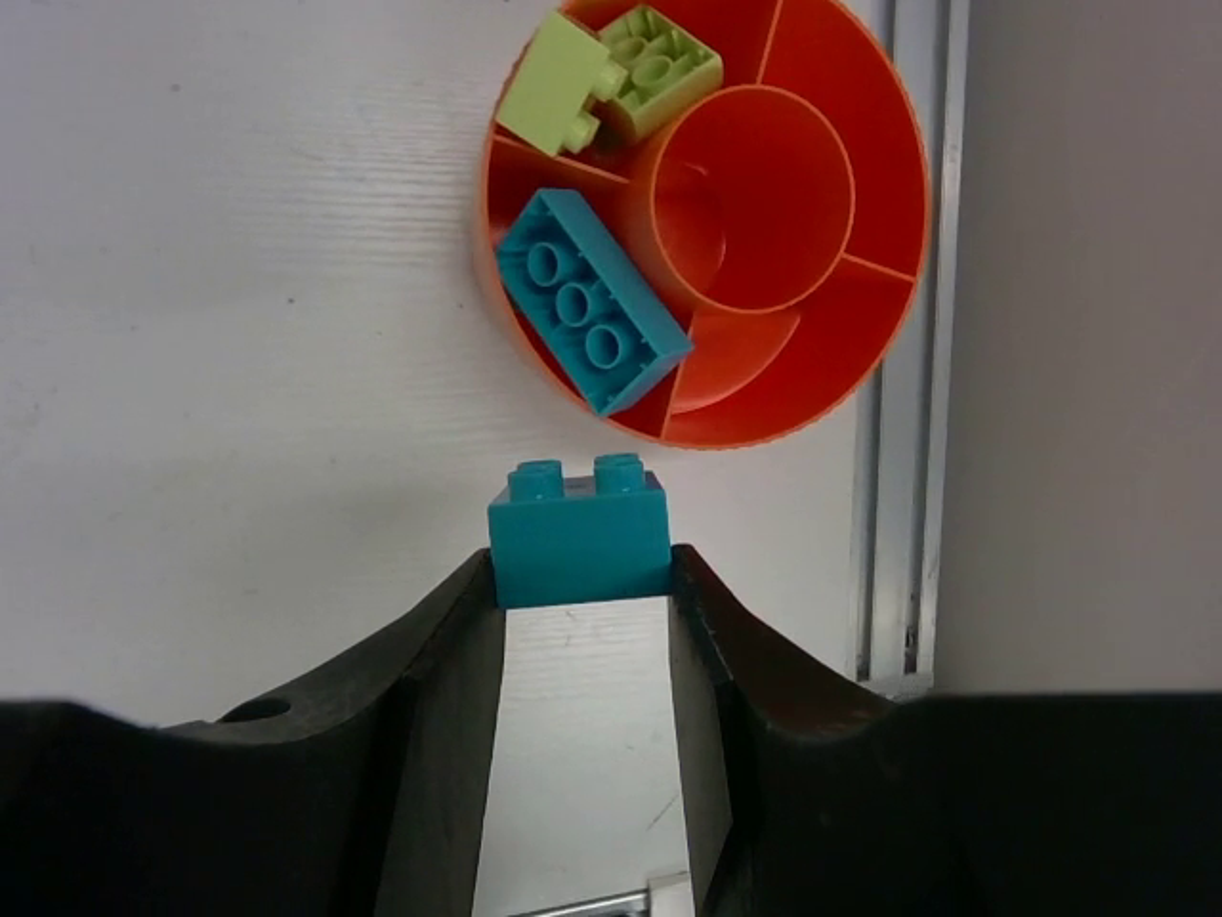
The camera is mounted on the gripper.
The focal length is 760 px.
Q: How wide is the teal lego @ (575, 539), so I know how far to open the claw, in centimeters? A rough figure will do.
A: 3 cm
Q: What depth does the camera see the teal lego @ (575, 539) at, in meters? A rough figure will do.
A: 0.14 m
